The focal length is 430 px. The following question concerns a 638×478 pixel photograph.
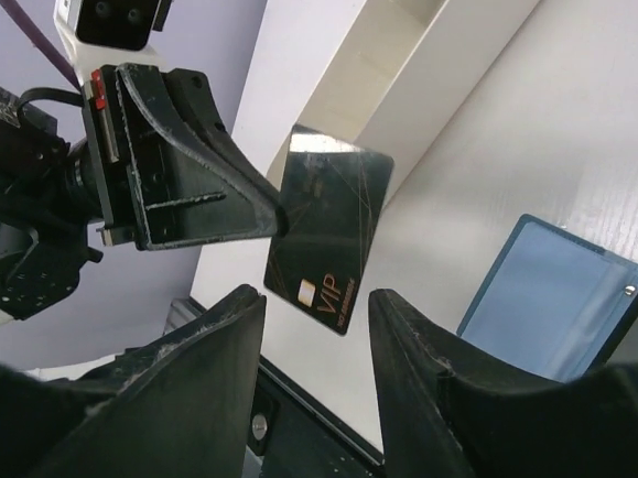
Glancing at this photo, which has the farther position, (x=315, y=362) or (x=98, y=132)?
(x=315, y=362)

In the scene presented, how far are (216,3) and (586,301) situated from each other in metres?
0.751

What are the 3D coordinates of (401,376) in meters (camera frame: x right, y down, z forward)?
(0.018, 0.030, 0.094)

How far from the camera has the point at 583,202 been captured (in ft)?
0.924

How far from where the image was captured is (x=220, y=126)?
248 millimetres

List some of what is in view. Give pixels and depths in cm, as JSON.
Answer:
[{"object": "tray", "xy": [413, 56], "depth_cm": 31.8}, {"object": "card holder", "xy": [545, 300], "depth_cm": 27.1}]

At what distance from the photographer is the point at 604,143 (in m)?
0.279

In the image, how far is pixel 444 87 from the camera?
1.139ft

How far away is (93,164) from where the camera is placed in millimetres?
236

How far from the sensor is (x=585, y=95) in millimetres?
294

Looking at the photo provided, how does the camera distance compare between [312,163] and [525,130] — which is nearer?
[312,163]

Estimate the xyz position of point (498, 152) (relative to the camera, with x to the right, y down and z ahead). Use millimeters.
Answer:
(141, -68, 337)

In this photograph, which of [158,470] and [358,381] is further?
[358,381]

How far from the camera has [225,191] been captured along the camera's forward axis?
0.718ft

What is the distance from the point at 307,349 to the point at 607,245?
0.305 m

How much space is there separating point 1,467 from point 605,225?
0.313 meters

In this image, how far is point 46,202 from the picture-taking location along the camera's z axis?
0.285 m

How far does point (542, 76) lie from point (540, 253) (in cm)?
14.3
